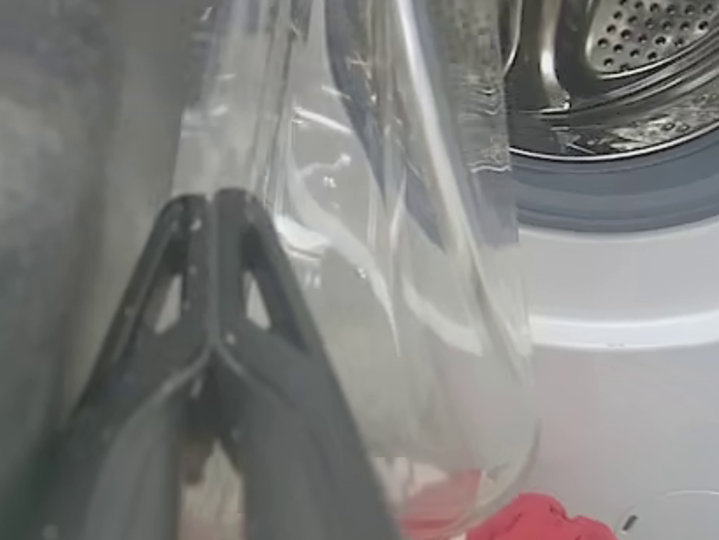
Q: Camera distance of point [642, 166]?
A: 58.2 cm
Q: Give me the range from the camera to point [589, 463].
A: 67.3 cm
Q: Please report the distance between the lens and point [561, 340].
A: 61.5 cm
